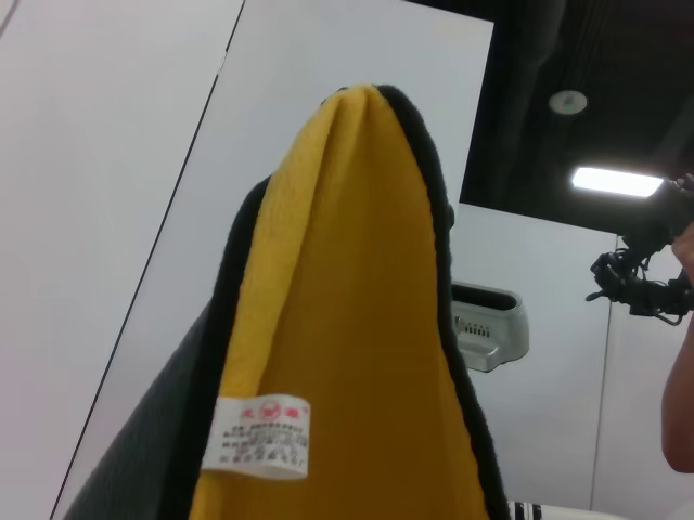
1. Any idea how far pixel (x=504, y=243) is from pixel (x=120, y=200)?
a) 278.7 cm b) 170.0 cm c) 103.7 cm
c)
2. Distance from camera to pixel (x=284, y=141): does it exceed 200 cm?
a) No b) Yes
a)
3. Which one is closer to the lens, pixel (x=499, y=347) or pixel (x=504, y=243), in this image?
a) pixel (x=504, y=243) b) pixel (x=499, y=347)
b)
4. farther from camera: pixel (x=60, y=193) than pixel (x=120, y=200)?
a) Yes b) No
b)
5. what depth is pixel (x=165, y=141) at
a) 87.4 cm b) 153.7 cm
a)
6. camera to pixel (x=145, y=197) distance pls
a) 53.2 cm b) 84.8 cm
b)
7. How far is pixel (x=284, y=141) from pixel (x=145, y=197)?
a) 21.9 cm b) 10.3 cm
a)
